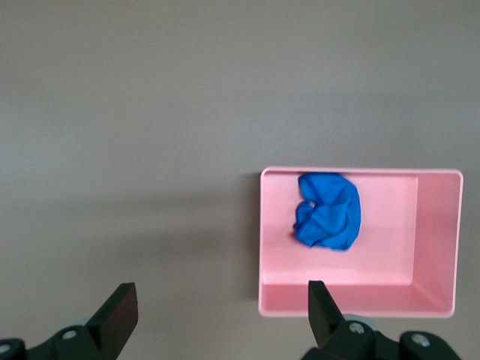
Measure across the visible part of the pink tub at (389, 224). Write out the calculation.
Actual span ≈ 26.0 cm
Edges: (359, 314), (361, 169)
Apparent span = √((361 − 359)² + (314 − 169)²) = 145 px
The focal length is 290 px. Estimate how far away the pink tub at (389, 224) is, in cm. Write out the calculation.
Depth = focal length × actual span / apparent span = 290 × 26.0 / 145 = 52.0 cm
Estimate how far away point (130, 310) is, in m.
0.142
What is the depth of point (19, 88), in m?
0.547
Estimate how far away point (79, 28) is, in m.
0.538
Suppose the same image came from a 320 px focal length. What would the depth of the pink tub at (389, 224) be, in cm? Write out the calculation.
Depth = focal length × actual span / apparent span = 320 × 26.0 / 145 = 57.4 cm
